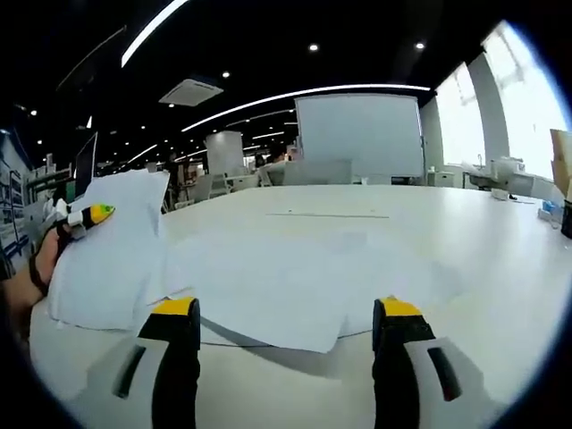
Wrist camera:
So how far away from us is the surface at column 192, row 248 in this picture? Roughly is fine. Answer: Approximately 11 in
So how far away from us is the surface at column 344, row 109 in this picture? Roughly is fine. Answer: Approximately 43 in
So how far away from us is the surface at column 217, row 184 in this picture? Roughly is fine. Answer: Approximately 132 in
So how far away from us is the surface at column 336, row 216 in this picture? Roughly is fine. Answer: Approximately 16 in
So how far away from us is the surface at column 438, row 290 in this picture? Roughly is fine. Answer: Approximately 5 in
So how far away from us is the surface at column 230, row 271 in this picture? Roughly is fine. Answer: Approximately 9 in
